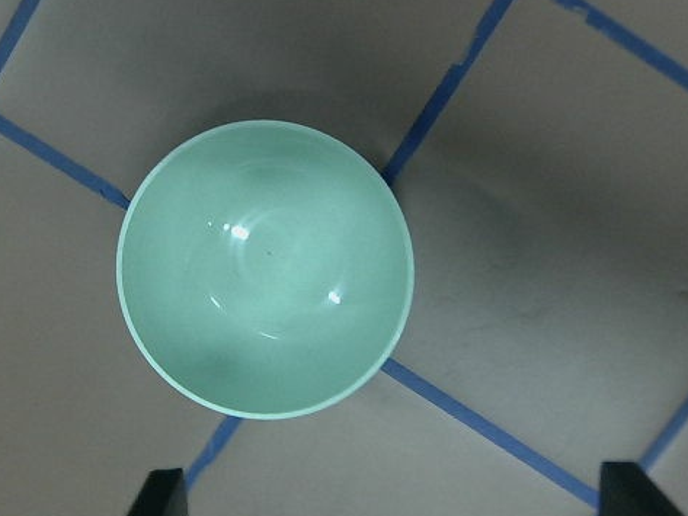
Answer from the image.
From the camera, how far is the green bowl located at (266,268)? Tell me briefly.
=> The green bowl located at (266,268) has a depth from the camera of 15.1 inches.
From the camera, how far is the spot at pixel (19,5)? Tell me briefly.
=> The spot at pixel (19,5) has a depth from the camera of 14.8 inches.
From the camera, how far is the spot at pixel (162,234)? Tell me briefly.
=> The spot at pixel (162,234) has a depth from the camera of 14.0 inches.
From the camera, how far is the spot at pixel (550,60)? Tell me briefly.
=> The spot at pixel (550,60) has a depth from the camera of 14.5 inches.
